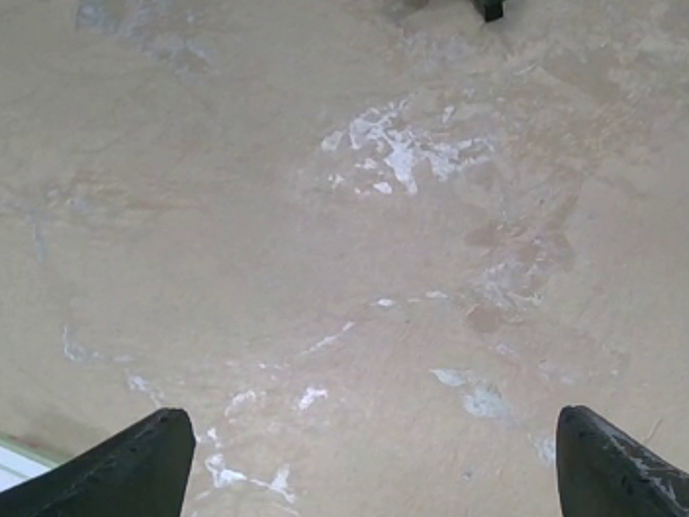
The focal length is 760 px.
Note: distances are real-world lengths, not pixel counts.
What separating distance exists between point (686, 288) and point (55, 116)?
0.299 meters

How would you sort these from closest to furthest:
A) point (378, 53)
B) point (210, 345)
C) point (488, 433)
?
1. point (488, 433)
2. point (210, 345)
3. point (378, 53)

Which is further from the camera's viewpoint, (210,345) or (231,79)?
(231,79)

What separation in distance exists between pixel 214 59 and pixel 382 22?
0.082 m

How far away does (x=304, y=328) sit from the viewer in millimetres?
335

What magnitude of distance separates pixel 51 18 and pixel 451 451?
0.279 m

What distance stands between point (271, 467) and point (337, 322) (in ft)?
0.221

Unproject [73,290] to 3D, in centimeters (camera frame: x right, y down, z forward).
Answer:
(-12.0, 1.5, 35.0)

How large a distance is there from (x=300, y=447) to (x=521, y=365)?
0.330 feet

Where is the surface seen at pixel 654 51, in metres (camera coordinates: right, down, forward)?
(0.146, -0.097, 0.349)

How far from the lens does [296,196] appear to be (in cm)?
35.0

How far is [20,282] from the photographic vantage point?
35.4 centimetres

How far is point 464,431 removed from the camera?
1.038 feet

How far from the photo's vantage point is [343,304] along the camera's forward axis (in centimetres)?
33.5

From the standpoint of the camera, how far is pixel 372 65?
36.2cm

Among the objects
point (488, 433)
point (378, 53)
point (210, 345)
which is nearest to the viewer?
point (488, 433)

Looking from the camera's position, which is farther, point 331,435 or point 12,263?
point 12,263

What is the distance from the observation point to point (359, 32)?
14.45 inches

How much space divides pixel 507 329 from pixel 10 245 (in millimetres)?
227

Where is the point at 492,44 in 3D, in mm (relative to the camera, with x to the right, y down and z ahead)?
(70, -101, 358)

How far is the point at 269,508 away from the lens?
31.7 centimetres

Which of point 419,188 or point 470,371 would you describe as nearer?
point 470,371

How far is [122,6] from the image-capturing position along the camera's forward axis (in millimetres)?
383
